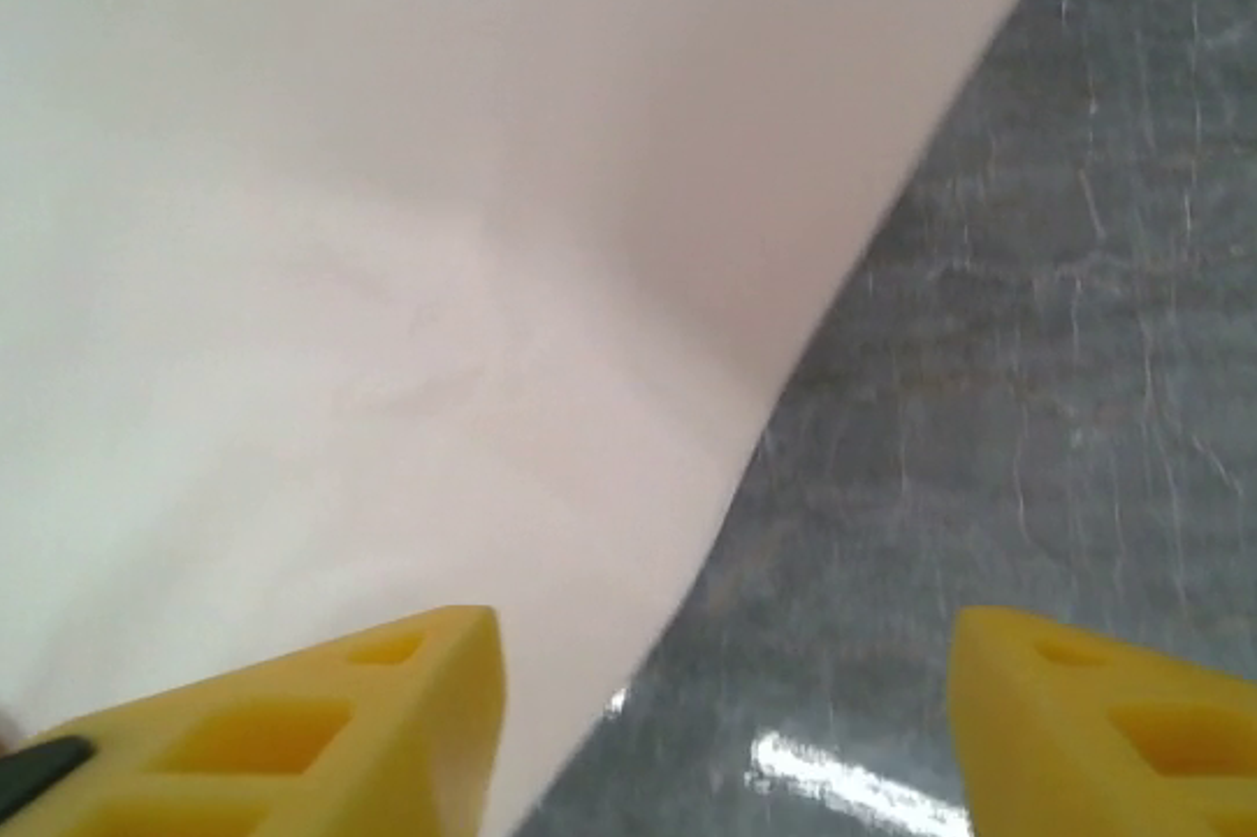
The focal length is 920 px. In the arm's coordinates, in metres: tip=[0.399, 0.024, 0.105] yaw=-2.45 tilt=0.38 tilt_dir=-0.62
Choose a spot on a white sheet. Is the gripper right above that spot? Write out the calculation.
White sheet: at (458, 121)
Where the gripper would land: (776, 443)
Error right in the picture: about -0.046 m
Error up in the picture: about 0.061 m
Picture right, in the arm's axes = (cos(yaw), sin(yaw)) = (cos(-2.45), sin(-2.45)) = (-0.770, -0.638)
Picture up, in the arm's axes = (-sin(yaw), cos(yaw)) = (0.638, -0.770)
Move = error right * picture right + error up * picture up = -0.046 * (-0.770, -0.638) + 0.061 * (0.638, -0.770) = (0.074, -0.018) m
New position = tip + move = (0.399, 0.024) + (0.074, -0.018) = (0.473, 0.006) m
Distance to move = sqrt(0.074^2 + (-0.018)^2) = 0.076 m
Lined up (within 0.02 m)? 0.076 >= 0.02, so no
